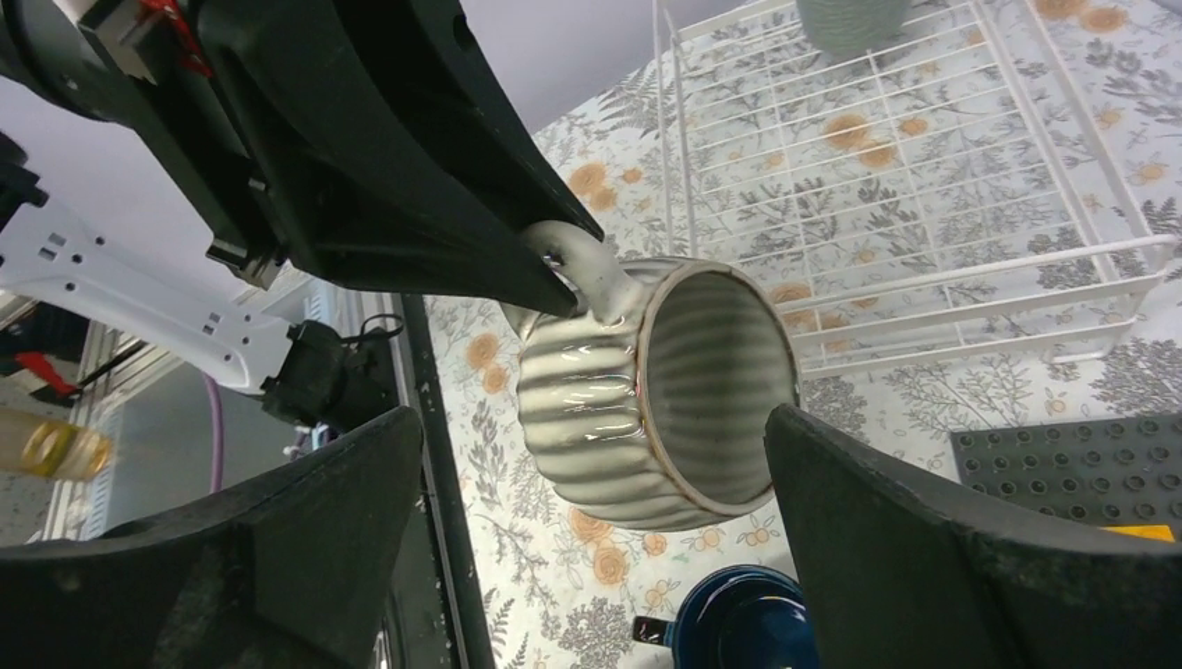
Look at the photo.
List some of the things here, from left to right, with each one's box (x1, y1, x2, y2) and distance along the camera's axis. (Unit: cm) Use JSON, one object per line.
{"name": "dark blue mug", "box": [633, 564, 820, 669], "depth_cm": 40.3}
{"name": "white wire dish rack", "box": [655, 0, 1178, 379], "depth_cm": 48.5}
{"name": "dark gray studded baseplate", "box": [951, 414, 1182, 539], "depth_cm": 35.4}

